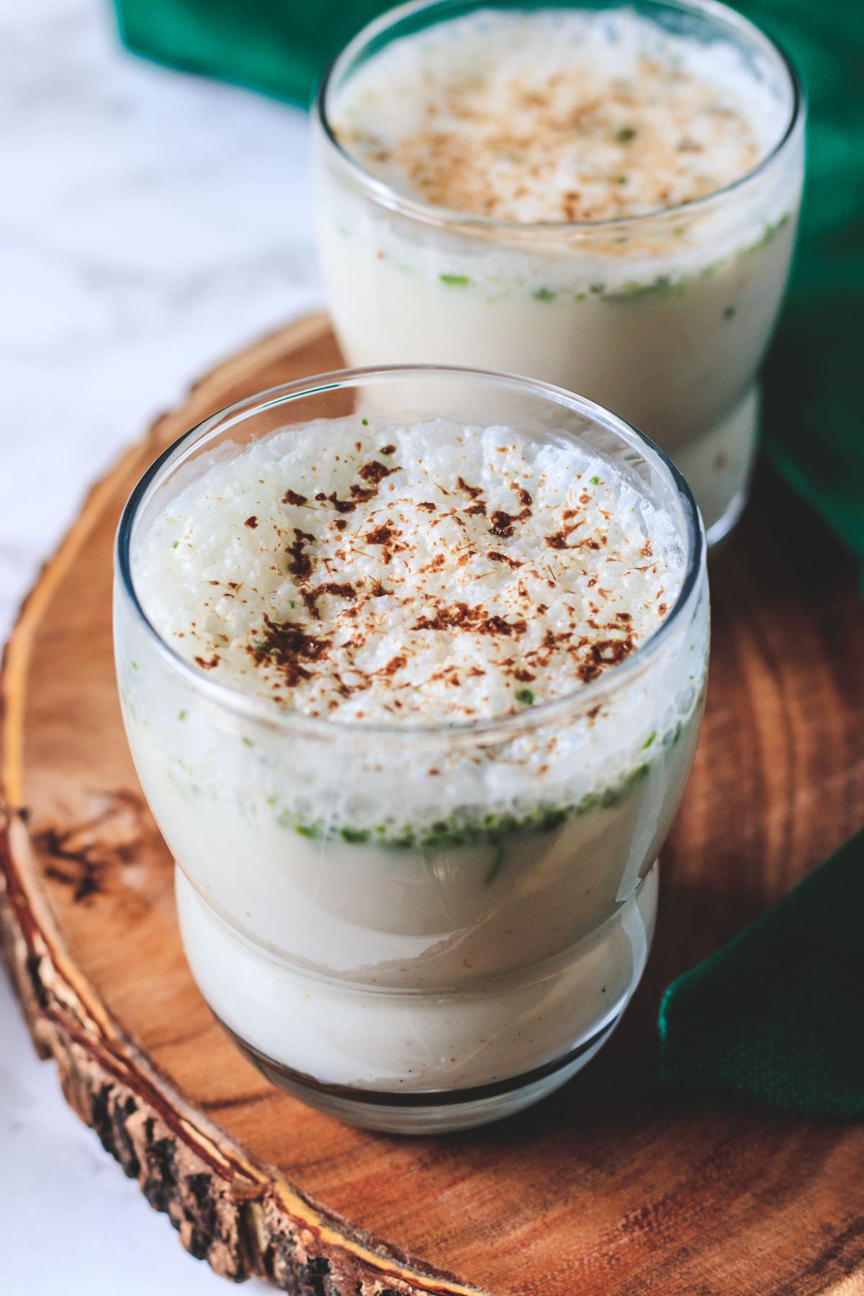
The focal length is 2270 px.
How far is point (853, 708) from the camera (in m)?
0.423
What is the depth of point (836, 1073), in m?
0.353
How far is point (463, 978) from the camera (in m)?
0.326
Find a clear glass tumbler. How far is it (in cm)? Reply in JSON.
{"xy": [415, 829], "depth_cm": 29.9}
